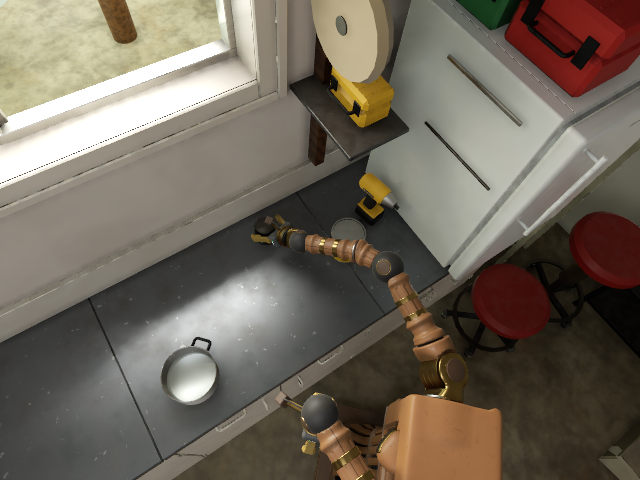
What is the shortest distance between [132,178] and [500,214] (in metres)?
0.993

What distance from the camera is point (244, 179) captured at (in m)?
1.473

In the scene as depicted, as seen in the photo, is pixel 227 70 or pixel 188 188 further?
pixel 188 188

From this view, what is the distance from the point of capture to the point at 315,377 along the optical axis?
202.1cm

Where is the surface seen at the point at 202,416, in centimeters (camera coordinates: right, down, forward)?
(-35.7, 53.6, 132.5)

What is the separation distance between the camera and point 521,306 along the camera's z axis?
2.050m

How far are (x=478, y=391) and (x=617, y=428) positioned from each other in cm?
73.4

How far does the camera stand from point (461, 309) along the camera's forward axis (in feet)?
8.243

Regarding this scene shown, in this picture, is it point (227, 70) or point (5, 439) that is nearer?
point (227, 70)

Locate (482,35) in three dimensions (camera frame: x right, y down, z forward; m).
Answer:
(0.367, -0.461, 0.983)

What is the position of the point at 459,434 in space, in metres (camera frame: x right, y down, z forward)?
(0.334, 0.465, 1.043)

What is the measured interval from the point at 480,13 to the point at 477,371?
190.5 centimetres

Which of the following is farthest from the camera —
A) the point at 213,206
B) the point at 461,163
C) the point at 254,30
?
the point at 213,206

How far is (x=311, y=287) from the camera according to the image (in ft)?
5.036

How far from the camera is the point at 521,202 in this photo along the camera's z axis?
1087 millimetres

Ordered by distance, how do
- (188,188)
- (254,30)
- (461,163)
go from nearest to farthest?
(254,30) → (461,163) → (188,188)

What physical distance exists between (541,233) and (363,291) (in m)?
1.525

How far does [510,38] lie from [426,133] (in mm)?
362

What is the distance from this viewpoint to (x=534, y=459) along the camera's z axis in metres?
2.180

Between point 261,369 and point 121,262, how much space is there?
1.869 feet

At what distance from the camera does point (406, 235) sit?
1654mm

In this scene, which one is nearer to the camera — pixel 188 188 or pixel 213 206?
pixel 188 188

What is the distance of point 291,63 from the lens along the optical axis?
1.165m
